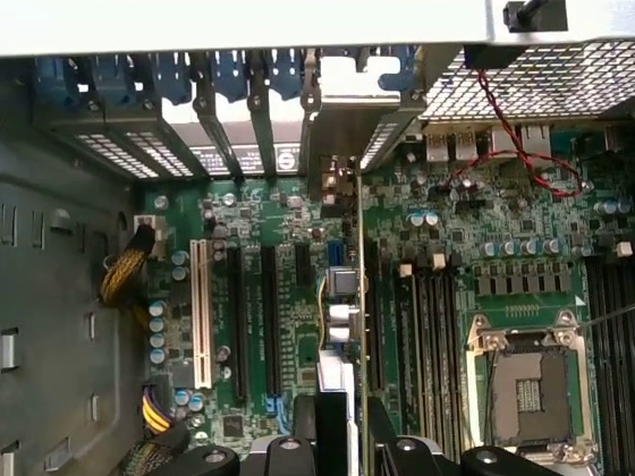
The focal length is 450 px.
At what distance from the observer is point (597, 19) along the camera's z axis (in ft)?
0.447

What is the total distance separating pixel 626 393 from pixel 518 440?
7.5 centimetres

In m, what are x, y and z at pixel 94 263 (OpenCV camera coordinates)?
(-0.110, 0.013, 0.216)

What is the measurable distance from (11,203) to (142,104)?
57 millimetres

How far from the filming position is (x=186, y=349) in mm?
264

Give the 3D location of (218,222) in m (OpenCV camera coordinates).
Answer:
(-0.061, -0.009, 0.274)

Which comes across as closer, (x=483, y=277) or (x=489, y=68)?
(x=489, y=68)

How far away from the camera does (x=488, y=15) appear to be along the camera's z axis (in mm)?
134

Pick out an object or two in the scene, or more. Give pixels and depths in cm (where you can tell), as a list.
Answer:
- graphics card (363, 311)
- motherboard (510, 251): 27.7 cm

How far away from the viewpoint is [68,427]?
0.182m

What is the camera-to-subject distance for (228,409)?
0.865 feet

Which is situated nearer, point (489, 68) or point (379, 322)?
point (489, 68)

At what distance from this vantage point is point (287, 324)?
271mm

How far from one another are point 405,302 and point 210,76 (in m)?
0.176

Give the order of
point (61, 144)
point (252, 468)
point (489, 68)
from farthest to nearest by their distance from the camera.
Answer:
point (61, 144) → point (489, 68) → point (252, 468)

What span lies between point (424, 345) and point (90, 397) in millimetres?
186

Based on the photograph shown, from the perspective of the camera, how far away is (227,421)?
263mm

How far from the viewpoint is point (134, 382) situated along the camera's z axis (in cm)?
25.3
